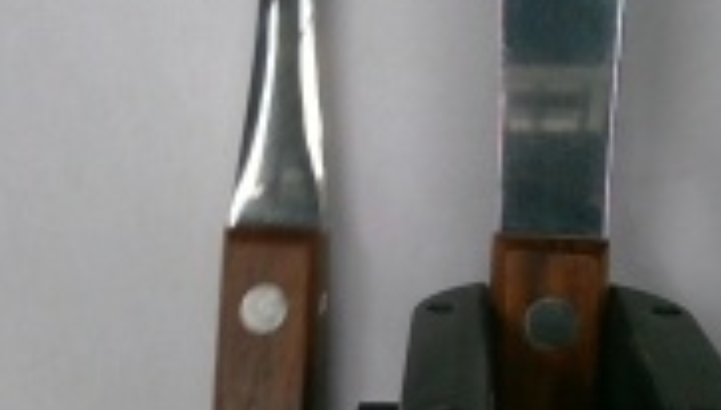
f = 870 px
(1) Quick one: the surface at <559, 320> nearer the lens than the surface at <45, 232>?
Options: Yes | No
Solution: Yes
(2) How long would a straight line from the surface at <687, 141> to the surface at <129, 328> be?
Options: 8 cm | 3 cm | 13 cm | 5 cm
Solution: 8 cm
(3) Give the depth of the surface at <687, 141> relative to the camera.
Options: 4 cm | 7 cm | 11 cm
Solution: 11 cm
